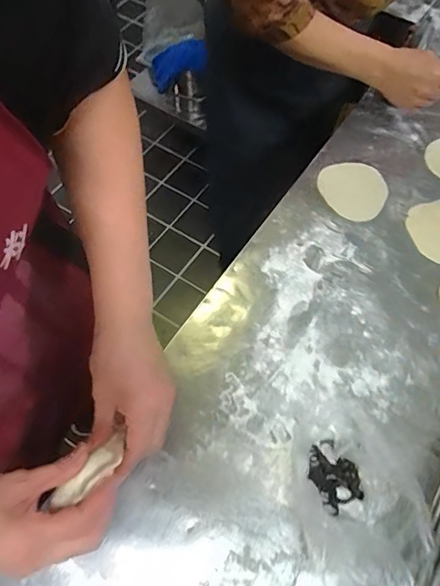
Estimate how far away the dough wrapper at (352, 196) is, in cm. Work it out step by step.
Edges: (317, 189), (388, 189)
Actual size ≈ 10.8 cm
Size in pixels = 388 - 317 = 71 px
Focal length ≈ 460 px
Distance from the camera = focal length × actual size / size in pixels = 460 × 10.8 / 71 = 70.0 cm
